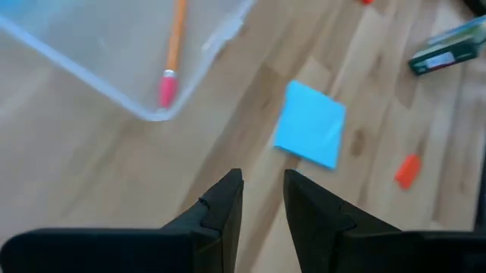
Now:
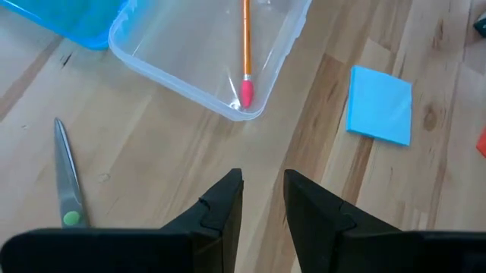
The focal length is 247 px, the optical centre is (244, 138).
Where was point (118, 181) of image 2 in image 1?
out of view
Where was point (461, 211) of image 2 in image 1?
hidden
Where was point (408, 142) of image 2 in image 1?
[334, 166]
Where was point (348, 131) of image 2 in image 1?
[275, 147]
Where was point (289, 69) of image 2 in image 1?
[222, 72]
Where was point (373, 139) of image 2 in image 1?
[299, 158]
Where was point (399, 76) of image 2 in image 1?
[335, 99]
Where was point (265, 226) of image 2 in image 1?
hidden
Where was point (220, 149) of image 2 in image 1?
[124, 151]
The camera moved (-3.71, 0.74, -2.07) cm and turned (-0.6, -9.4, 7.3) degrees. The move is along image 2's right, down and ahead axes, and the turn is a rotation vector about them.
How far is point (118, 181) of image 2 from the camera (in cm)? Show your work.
Match in image 1: out of view, so can't triangulate
Estimated depth ≈ 19.7 cm
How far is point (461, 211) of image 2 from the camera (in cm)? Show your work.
Match in image 1: hidden, so can't triangulate
Estimated depth ≈ 27.2 cm
